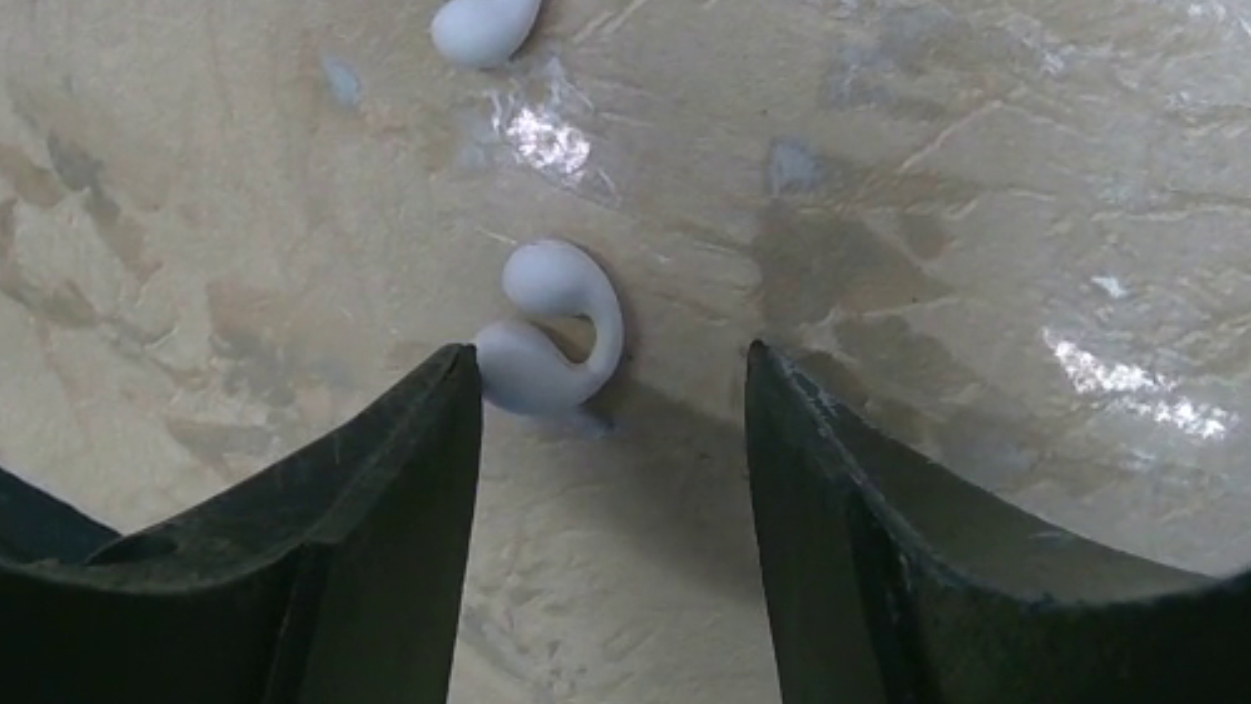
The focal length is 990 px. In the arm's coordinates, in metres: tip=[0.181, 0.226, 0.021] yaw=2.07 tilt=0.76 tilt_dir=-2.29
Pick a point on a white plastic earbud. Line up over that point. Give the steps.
White plastic earbud: pixel (552, 281)
Where the gripper would land: (627, 351)
Error right in the image ~ -0.012 m
Error up in the image ~ 0.011 m
Image right, in the arm's axes = (cos(yaw), sin(yaw)) = (cos(2.07), sin(2.07)) = (-0.479, 0.878)
Image up, in the arm's axes = (-sin(yaw), cos(yaw)) = (-0.878, -0.479)
Move = error right * image right + error up * image up = -0.012 * (-0.479, 0.878) + 0.011 * (-0.878, -0.479) = (-0.004, -0.016) m
New position = tip + move = (0.181, 0.226) + (-0.004, -0.016) = (0.177, 0.210) m
Length of the move = sqrt((-0.004)**2 + (-0.016)**2) = 0.016 m
Lined up before moving (within 0.02 m)? 0.016 < 0.02, so yes
